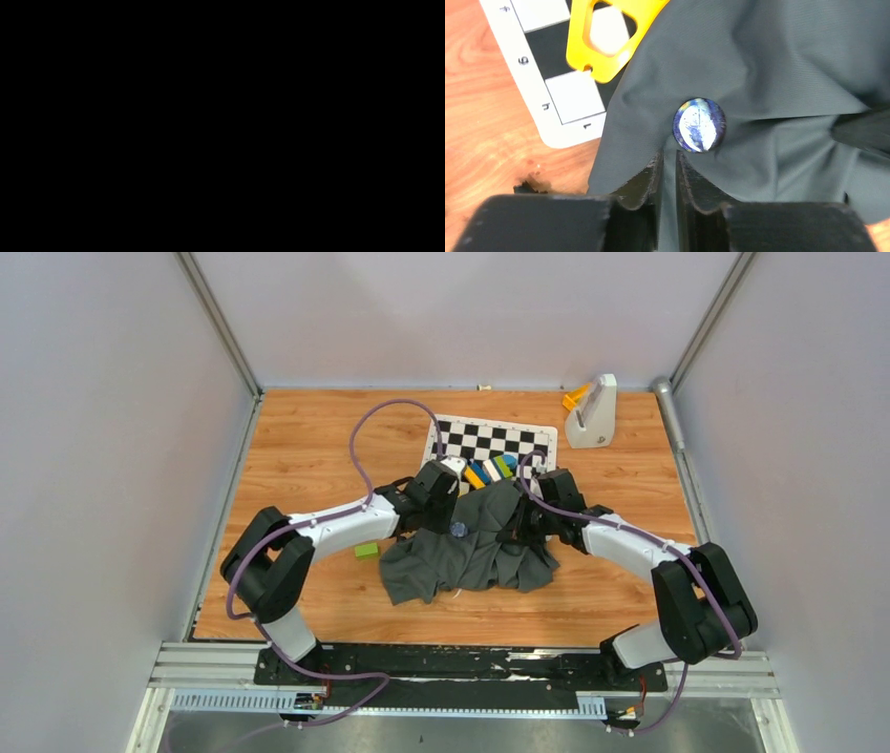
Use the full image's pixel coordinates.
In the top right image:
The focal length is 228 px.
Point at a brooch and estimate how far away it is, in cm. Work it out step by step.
Position in the image: (699, 125)
Endpoints: (698, 98), (698, 152)
Size in the image = 152 - 98 = 54 px
Physical size: about 4.1 cm
Depth = focal length * physical size / size in the image = 228 * 4.1 / 54 = 17.3 cm
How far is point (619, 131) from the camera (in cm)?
17.0
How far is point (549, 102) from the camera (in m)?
0.18
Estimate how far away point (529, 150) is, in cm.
18.7
